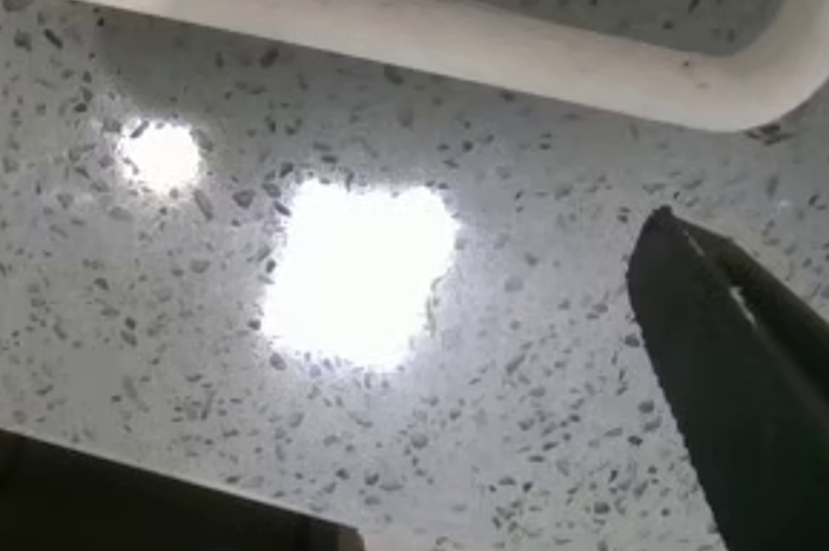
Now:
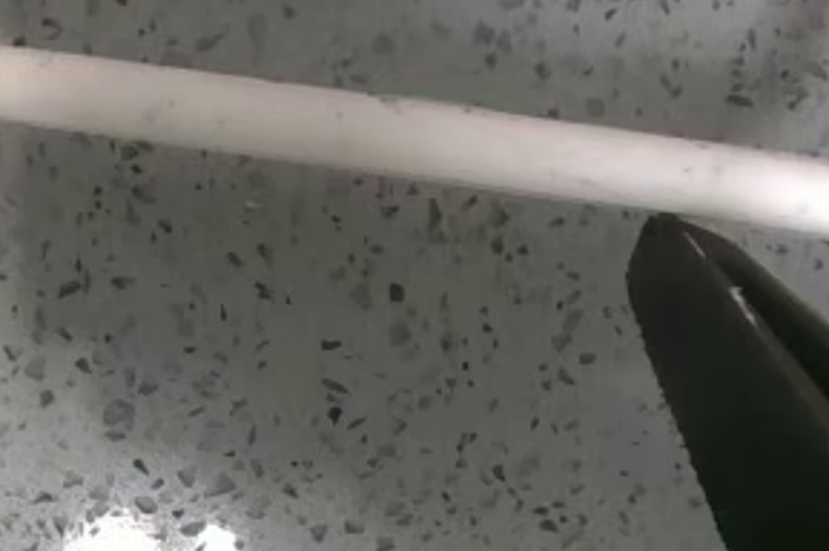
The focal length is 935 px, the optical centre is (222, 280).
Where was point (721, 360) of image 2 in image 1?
on the gripper
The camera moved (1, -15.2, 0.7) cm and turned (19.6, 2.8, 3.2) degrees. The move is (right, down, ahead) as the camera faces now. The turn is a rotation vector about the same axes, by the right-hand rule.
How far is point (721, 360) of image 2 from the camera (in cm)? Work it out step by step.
Match in image 1: it moves with the camera, so can't triangulate
Depth by eye: about 10.3 cm
